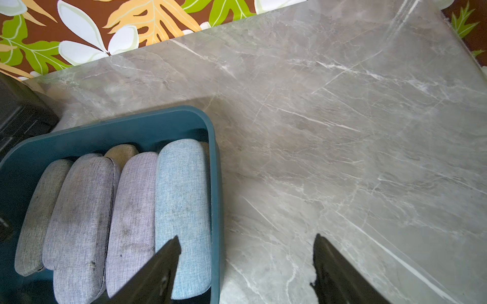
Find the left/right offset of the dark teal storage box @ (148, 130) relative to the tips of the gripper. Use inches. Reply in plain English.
Measured left/right from the fingertips, the dark teal storage box @ (148, 130) sits 5.8 inches left.
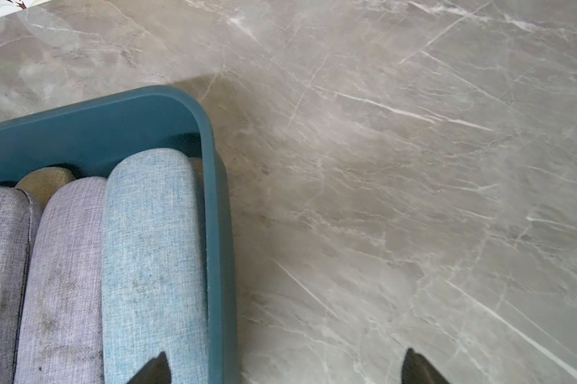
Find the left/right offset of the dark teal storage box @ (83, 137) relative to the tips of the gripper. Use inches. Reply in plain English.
Measured left/right from the fingertips, the dark teal storage box @ (83, 137) sits 6.3 inches left.
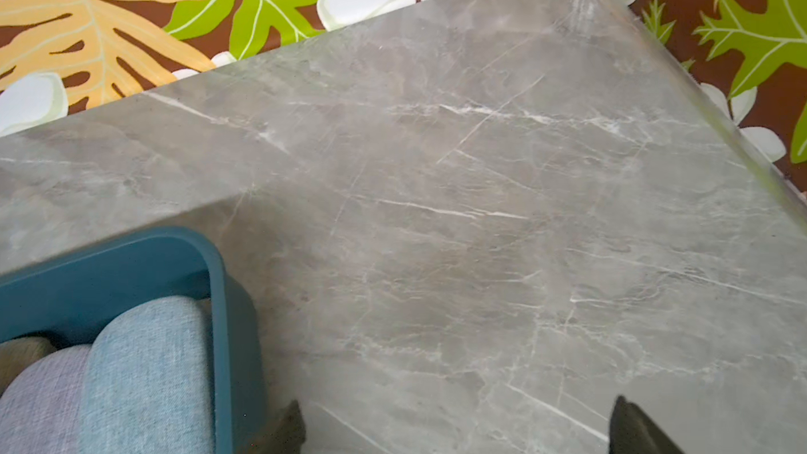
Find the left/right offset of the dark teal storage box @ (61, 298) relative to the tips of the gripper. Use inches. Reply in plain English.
Measured left/right from the fingertips, the dark teal storage box @ (61, 298) sits 10.0 inches left.
